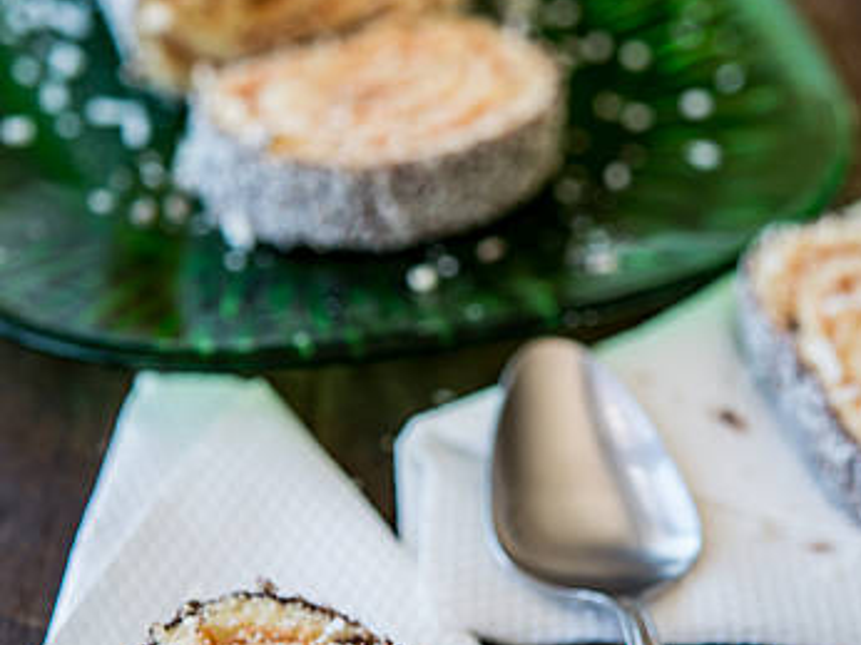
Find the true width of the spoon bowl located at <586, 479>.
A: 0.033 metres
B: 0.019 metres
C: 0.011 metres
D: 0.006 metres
A
